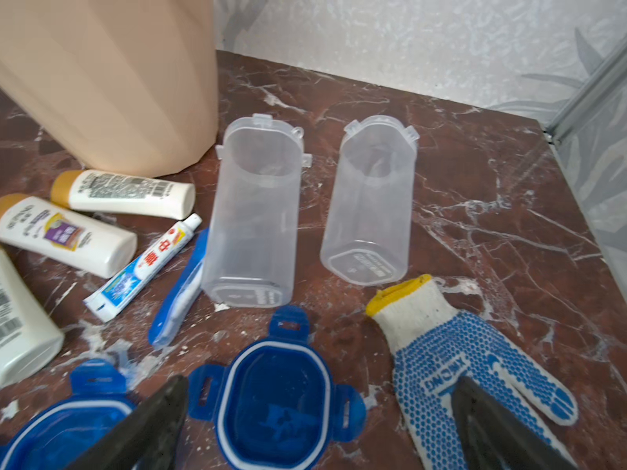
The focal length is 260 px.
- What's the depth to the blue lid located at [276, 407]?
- approximately 19.5 cm
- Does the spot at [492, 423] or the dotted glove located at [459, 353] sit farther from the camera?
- the dotted glove located at [459, 353]
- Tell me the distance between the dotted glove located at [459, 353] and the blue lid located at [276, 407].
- approximately 15.7 cm
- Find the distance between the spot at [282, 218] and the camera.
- approximately 20.5 cm
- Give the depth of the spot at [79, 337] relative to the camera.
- approximately 20.6 cm
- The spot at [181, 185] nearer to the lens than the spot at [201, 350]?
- no
